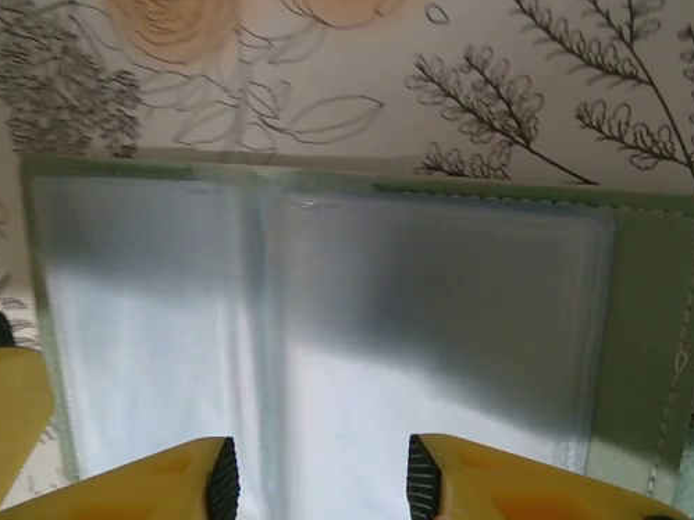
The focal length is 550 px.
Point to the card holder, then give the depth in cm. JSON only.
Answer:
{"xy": [424, 324], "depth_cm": 10.7}

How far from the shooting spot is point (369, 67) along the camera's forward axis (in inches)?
4.08

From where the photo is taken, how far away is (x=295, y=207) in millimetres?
112

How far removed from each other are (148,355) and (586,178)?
0.360 ft

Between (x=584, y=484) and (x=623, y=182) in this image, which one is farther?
(x=623, y=182)

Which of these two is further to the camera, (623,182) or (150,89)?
(150,89)

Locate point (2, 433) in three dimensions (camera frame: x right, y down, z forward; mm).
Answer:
(-62, 31, 94)

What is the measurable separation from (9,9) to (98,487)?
0.408 feet

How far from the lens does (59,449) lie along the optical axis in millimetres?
174

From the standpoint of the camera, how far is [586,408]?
0.331ft

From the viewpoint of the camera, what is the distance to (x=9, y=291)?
162mm

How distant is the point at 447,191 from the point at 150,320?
8.0 centimetres

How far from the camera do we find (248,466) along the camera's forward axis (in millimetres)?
136

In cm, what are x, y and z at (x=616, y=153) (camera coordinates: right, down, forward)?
(4.5, -1.8, 9.3)

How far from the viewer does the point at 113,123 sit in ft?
0.424

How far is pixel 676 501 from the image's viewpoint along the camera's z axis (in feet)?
0.331

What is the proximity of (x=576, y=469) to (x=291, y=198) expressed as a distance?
0.076 meters
